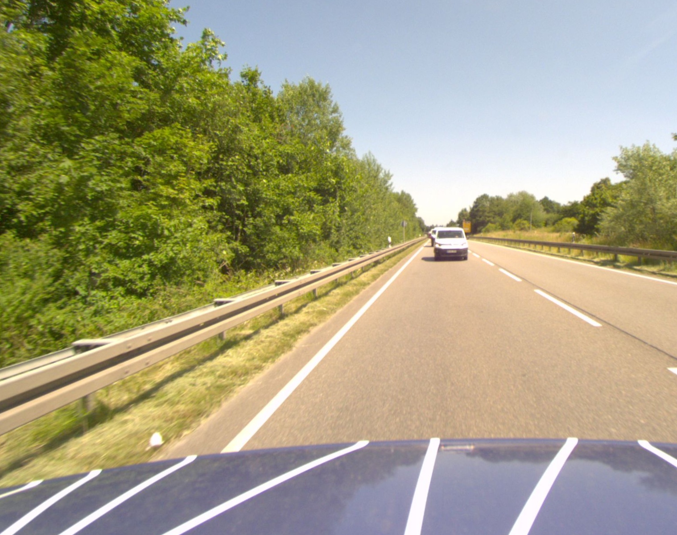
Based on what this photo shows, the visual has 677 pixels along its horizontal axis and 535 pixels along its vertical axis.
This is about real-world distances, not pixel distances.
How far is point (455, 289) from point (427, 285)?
1.62 m

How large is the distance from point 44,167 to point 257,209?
11.8m

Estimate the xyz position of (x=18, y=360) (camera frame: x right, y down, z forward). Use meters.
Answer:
(-3.86, 1.13, 6.37)

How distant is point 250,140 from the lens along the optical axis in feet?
54.8

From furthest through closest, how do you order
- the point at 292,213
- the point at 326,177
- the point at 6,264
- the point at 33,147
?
the point at 326,177, the point at 292,213, the point at 33,147, the point at 6,264

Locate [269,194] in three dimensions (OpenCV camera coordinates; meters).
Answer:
(-2.39, -2.80, 16.41)

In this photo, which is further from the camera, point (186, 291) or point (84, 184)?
point (186, 291)

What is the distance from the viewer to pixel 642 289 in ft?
28.7

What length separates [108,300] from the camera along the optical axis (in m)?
8.81

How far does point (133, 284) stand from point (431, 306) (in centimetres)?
592

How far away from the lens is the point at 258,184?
660 inches

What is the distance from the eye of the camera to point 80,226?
8.06 m

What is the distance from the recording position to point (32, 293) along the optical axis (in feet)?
20.4

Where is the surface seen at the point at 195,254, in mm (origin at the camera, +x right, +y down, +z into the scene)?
(-2806, -314, 9491)

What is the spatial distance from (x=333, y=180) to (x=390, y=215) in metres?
11.9

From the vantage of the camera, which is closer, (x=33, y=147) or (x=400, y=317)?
(x=400, y=317)

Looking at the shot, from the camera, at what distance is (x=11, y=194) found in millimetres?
7561

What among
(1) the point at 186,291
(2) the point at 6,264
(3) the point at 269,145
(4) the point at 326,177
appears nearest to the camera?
(2) the point at 6,264

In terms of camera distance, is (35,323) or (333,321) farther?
(333,321)

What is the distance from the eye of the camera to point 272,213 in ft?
58.3

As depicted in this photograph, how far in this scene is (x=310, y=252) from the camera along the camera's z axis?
59.2 feet

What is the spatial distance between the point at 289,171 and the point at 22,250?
12485mm

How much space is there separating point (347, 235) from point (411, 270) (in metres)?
6.04
